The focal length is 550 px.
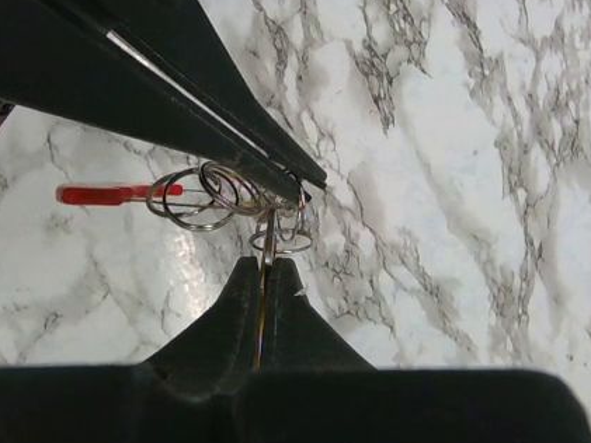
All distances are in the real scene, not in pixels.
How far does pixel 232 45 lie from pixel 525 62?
24.6 cm

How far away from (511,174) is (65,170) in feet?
1.118

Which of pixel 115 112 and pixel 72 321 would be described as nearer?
pixel 115 112

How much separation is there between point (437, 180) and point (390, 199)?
0.141ft

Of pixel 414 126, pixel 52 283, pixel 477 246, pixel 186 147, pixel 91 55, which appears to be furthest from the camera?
pixel 477 246

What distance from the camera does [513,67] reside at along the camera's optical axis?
0.443 meters

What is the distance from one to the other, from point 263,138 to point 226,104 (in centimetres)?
1.6

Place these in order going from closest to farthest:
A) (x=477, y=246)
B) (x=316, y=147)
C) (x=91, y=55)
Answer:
(x=91, y=55) → (x=316, y=147) → (x=477, y=246)

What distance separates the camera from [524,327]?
1.554 ft

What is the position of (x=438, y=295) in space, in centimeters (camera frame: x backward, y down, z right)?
(-44.1, 5.8, 11.3)

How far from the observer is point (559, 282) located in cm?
48.2

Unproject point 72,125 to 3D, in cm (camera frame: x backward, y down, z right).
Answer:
(-33.6, -5.9, -13.8)

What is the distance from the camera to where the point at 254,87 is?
37.3cm

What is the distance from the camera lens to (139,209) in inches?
14.04

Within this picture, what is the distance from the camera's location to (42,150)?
333 millimetres

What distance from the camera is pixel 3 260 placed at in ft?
1.088

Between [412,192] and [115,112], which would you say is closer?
[115,112]

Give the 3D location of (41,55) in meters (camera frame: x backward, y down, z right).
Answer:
(-0.097, -0.030, -0.045)

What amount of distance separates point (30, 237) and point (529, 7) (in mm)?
414

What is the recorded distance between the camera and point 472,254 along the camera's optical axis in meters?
0.448

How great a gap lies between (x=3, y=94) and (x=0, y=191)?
0.865 ft

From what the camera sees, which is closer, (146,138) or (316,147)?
(146,138)

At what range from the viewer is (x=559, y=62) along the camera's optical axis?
1.503 ft
